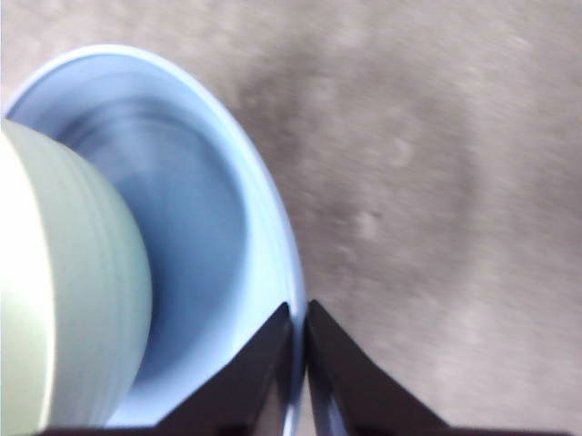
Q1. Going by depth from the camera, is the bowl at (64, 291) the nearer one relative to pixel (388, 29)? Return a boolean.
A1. True

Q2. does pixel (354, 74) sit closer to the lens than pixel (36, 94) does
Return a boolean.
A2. False

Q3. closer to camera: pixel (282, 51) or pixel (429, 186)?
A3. pixel (429, 186)

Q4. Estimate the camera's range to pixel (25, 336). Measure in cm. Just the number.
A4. 13.8

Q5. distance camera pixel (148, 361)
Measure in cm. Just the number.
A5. 17.0

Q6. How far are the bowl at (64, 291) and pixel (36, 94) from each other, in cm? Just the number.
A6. 10.0

